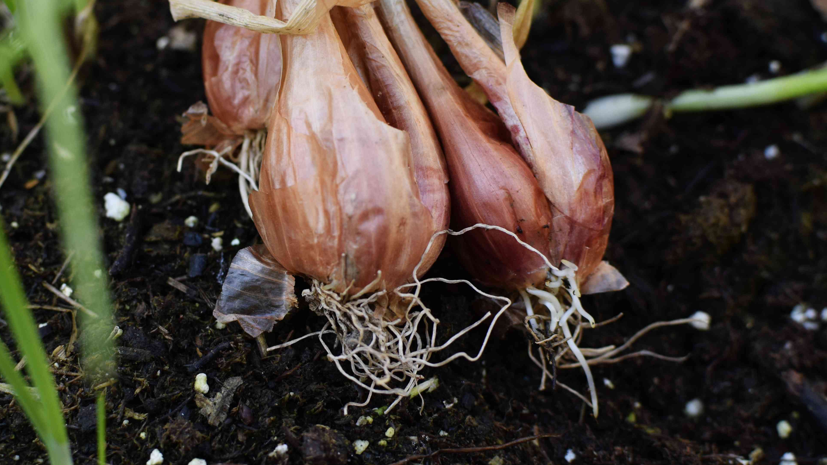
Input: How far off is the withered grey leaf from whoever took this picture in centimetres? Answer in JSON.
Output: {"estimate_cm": 16.0}
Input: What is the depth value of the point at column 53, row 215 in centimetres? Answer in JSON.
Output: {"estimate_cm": 18.3}
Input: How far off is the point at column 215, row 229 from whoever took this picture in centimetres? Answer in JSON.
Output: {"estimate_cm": 17.8}
